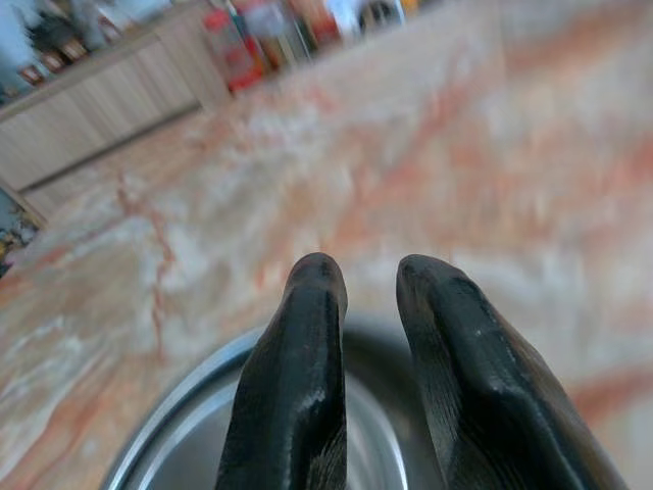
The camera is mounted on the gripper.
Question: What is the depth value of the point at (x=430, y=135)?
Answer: around 14.4 in

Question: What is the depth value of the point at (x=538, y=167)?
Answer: around 10.7 in

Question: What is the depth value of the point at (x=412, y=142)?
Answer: around 14.5 in

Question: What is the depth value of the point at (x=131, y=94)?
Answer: around 36.2 in

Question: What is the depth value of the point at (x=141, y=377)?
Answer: around 11.3 in

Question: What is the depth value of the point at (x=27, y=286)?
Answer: around 20.2 in

